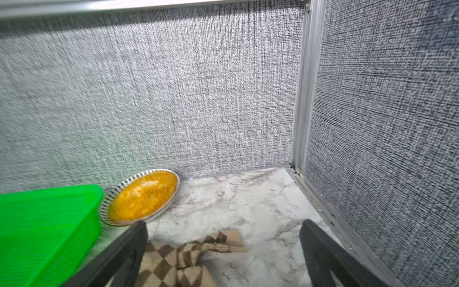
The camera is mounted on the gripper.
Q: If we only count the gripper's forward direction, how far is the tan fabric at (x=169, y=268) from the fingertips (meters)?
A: The tan fabric at (x=169, y=268) is 0.100 m ahead.
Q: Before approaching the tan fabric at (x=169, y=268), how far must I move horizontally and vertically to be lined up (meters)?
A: That's 0.099 m left and 0.239 m down.
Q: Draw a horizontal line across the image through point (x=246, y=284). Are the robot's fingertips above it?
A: Yes.
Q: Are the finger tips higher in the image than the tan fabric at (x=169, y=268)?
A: Yes.
